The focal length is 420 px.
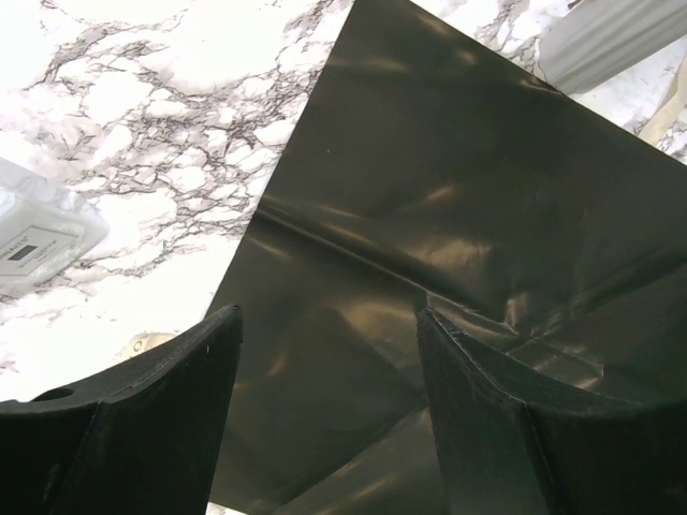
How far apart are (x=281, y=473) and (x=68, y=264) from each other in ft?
0.88

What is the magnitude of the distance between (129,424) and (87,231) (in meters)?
0.31

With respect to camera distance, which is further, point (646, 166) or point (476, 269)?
point (646, 166)

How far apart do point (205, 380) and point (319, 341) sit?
0.964 feet

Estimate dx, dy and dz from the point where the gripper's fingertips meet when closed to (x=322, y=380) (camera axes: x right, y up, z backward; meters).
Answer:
(-0.016, -0.094, -0.252)

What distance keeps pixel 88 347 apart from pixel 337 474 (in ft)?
0.83

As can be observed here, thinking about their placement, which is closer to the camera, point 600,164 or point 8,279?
point 8,279

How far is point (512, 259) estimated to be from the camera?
44.8 centimetres

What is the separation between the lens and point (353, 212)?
1.357ft

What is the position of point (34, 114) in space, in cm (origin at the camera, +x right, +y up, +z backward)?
(-27.1, 12.9, -36.1)

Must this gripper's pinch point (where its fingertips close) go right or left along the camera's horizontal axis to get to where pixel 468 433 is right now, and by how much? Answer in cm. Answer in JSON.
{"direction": "right", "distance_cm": 3.3}

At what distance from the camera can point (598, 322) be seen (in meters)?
0.47

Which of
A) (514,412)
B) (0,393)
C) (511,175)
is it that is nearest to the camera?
(514,412)

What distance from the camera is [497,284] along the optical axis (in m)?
0.44

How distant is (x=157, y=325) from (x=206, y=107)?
0.20 meters

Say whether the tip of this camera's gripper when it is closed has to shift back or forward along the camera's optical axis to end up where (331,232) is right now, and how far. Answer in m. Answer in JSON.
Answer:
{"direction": "forward", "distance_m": 0.260}

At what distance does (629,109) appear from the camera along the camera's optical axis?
0.49 metres

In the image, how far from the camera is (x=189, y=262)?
1.254 feet

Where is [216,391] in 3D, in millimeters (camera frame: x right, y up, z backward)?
(-38, -37, -122)

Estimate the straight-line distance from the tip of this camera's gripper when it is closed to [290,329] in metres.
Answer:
0.26

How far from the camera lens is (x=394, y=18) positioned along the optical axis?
1.415 feet

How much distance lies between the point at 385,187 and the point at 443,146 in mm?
79

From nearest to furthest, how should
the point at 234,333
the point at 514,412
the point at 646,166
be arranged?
the point at 514,412 → the point at 234,333 → the point at 646,166

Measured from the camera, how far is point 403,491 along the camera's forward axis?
409 mm

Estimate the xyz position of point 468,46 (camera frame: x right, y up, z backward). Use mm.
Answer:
(131, 232, -448)

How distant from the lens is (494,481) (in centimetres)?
7.6

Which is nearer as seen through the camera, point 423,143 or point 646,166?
point 423,143
